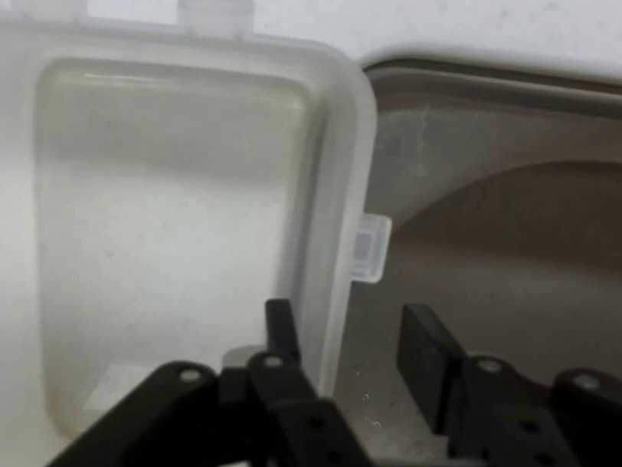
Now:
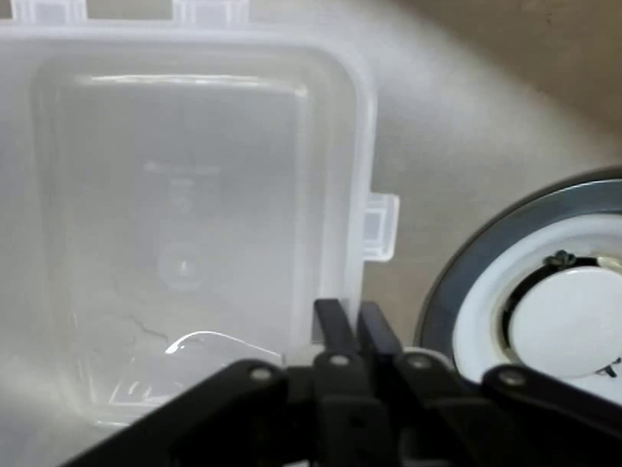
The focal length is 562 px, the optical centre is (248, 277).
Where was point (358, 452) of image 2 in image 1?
on the gripper
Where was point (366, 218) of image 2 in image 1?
moved
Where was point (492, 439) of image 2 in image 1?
on the gripper
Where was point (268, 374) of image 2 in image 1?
on the gripper
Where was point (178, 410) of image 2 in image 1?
on the gripper
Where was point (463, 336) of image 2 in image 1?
out of view
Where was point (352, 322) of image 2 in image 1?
on the gripper
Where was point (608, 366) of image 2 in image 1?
out of view
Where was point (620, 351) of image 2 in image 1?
out of view
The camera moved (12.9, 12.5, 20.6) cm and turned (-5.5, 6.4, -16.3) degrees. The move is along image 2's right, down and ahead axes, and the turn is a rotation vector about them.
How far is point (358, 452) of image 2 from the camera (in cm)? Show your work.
Match in image 1: it moves with the camera, so can't triangulate
Depth by eye ≈ 9.0 cm
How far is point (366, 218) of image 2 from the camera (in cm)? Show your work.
Match in image 1: it moved, so can't triangulate
Depth by eye ≈ 16.8 cm
